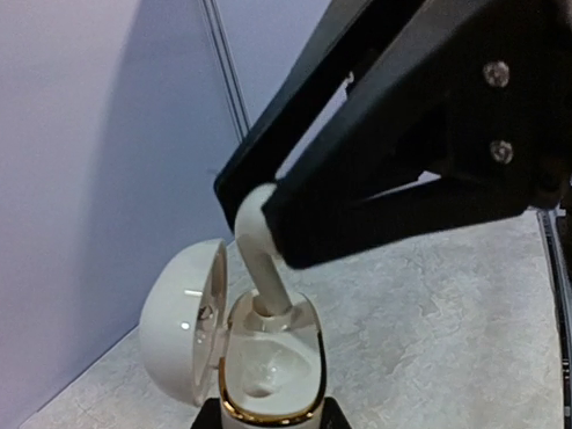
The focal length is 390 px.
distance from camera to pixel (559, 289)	495 mm
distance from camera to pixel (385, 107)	70 mm
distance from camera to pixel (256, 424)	66 mm
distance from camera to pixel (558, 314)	451 mm
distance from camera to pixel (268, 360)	79 mm
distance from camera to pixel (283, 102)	93 mm
